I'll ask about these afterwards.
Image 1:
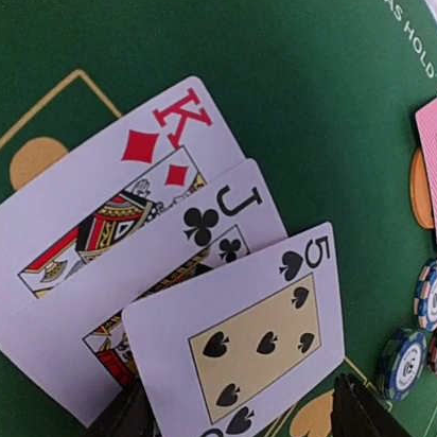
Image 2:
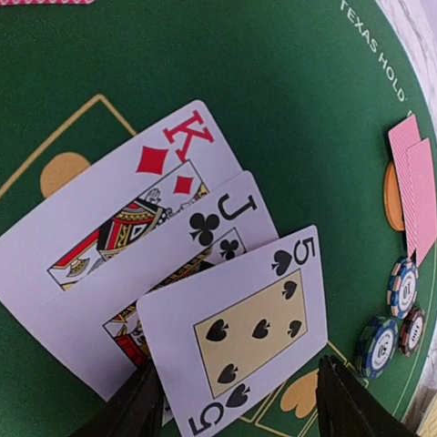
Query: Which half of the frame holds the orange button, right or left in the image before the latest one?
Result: right
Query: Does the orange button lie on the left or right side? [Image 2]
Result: right
